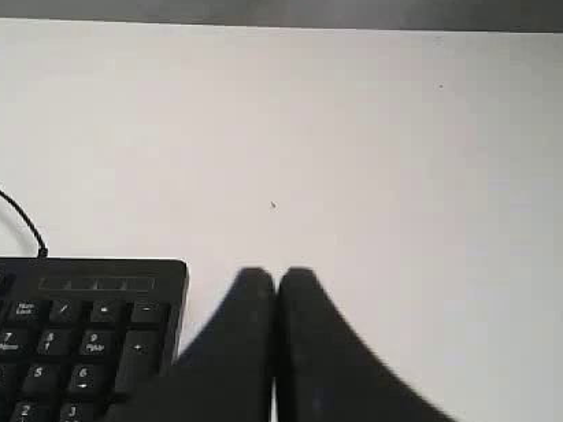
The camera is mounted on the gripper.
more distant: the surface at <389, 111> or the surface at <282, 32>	The surface at <282, 32>
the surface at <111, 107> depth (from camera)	53 cm
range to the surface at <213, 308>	36 cm
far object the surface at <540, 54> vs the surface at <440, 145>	The surface at <540, 54>
